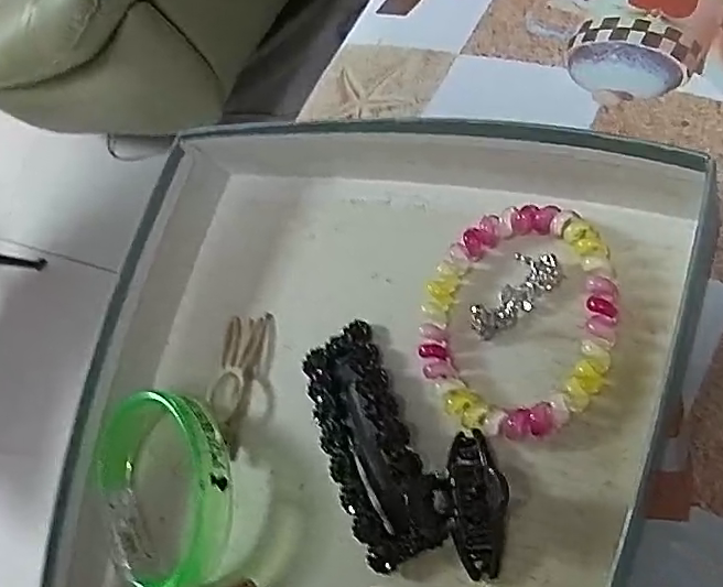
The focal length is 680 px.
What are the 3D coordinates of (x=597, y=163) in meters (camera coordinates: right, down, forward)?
(0.065, -0.039, 0.184)

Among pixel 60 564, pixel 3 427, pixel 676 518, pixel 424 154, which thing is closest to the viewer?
pixel 676 518

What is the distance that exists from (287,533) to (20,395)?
142.2 centimetres

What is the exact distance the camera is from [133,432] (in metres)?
0.267

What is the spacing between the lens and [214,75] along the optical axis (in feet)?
3.236

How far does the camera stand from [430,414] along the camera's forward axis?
0.675 feet

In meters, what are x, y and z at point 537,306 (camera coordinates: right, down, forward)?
(0.053, 0.004, 0.200)

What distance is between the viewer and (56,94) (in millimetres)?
1113

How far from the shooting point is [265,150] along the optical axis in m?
0.263

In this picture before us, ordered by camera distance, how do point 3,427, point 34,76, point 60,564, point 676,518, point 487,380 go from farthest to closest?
point 3,427 → point 34,76 → point 60,564 → point 487,380 → point 676,518

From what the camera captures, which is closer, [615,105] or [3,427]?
[615,105]

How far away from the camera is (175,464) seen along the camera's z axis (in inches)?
10.15

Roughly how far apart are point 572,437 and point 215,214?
7.33 inches

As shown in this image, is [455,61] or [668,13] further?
[455,61]

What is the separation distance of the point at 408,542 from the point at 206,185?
0.582 ft

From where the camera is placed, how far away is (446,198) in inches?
9.18

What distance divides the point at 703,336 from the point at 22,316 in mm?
1626

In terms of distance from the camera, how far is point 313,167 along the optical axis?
26.3 cm

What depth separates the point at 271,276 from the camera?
0.263 metres

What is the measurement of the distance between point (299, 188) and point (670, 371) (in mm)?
173

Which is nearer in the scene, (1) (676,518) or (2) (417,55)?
(1) (676,518)

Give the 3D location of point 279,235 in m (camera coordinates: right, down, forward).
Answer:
(-0.033, -0.024, 0.269)

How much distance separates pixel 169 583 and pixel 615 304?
177 mm
